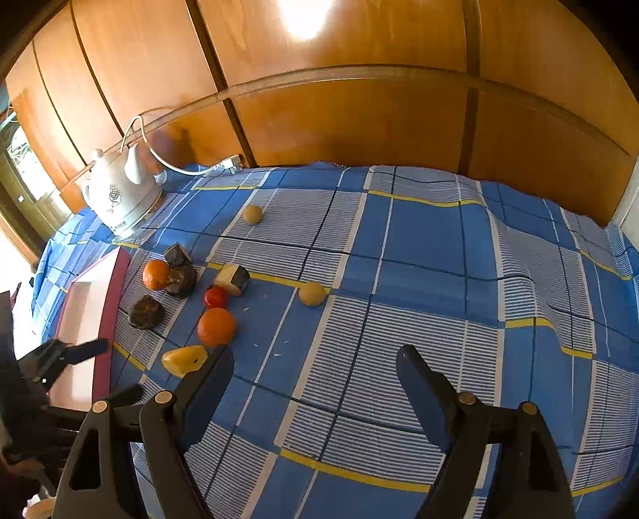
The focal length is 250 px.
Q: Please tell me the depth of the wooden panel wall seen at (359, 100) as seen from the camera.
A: ~11.1 inches
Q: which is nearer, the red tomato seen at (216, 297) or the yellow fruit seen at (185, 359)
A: the yellow fruit
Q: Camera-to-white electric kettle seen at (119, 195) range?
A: ~13.3 inches
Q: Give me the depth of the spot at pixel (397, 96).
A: ~10.1 inches
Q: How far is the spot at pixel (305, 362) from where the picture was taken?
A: ~8.1 inches
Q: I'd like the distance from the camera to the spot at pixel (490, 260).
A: ~8.4 inches
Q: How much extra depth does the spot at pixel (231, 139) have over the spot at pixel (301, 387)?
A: ~8.0 inches
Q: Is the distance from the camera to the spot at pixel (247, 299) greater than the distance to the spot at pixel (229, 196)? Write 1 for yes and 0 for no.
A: 0
